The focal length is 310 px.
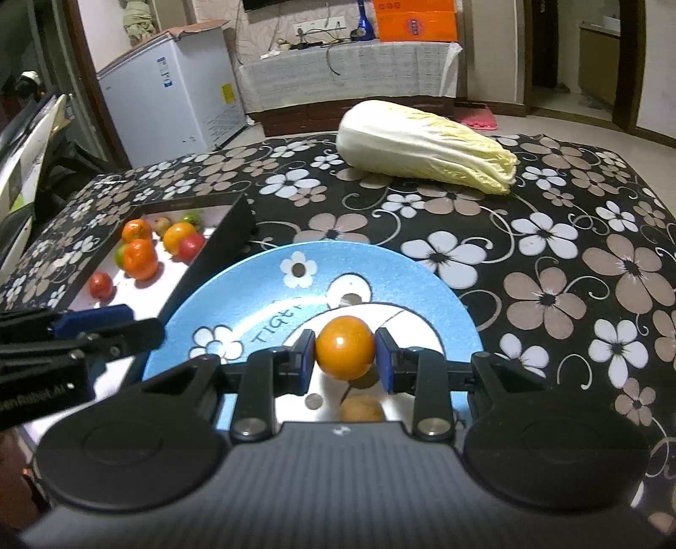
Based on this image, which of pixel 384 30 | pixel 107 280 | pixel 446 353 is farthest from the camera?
pixel 384 30

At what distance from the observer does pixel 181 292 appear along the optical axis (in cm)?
20.9

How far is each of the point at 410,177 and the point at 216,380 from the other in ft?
1.03

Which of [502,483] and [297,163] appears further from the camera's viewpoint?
[297,163]

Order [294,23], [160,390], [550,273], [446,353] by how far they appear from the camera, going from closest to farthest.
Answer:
[160,390], [446,353], [550,273], [294,23]

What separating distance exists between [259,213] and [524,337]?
0.953 feet

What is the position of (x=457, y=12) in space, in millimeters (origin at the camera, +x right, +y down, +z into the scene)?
(684, -1476, 1344)

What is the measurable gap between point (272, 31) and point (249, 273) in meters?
2.17

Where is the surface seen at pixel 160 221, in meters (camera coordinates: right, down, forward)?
(-0.220, -0.046, 0.330)

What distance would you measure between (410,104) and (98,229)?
5.119 ft

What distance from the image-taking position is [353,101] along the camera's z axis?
1573mm

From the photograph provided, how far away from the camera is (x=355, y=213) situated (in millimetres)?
316

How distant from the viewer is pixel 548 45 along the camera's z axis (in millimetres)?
1970

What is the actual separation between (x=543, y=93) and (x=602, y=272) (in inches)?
112.97

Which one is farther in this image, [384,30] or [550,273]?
[384,30]

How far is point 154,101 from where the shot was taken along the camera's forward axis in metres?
1.52

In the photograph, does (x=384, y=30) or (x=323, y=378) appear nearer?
(x=323, y=378)

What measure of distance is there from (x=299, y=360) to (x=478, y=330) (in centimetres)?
14.3

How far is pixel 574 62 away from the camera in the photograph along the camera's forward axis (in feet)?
6.68

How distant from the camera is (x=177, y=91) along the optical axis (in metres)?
1.46

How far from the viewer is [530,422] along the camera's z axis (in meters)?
0.05

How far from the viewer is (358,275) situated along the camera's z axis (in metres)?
0.23

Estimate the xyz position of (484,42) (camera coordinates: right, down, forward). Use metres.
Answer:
(0.862, -1.329, 1.431)
